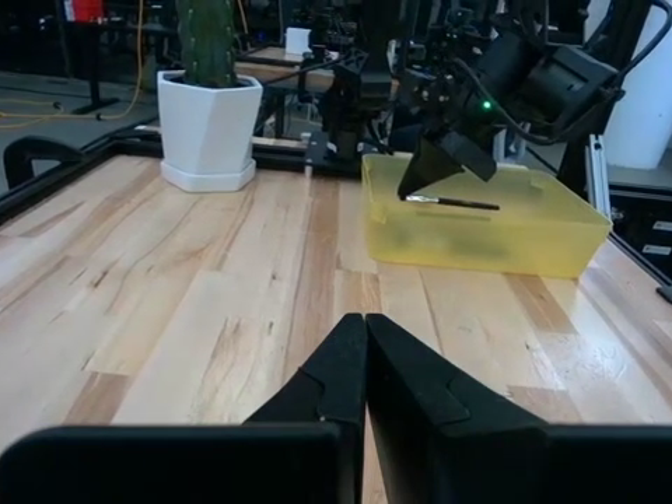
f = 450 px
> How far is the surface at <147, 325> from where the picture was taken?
0.356 metres.
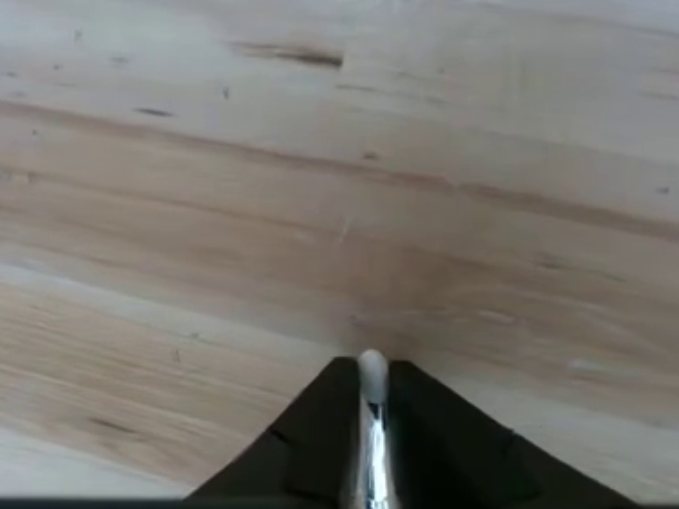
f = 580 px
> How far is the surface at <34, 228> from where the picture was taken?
0.112 metres.
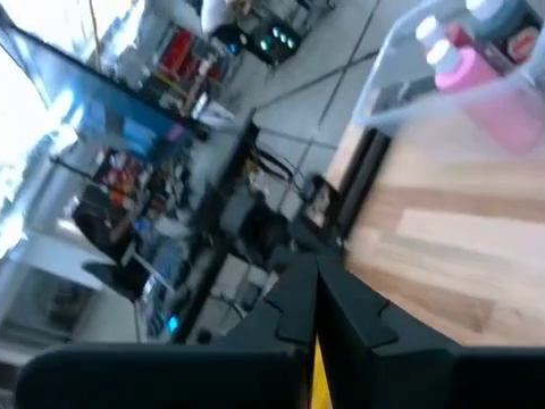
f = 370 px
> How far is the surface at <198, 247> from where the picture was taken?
1.180 metres.
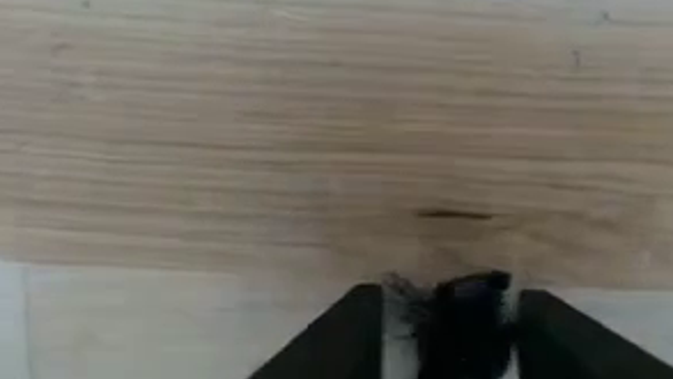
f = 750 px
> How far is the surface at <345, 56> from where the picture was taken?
0.096 metres.
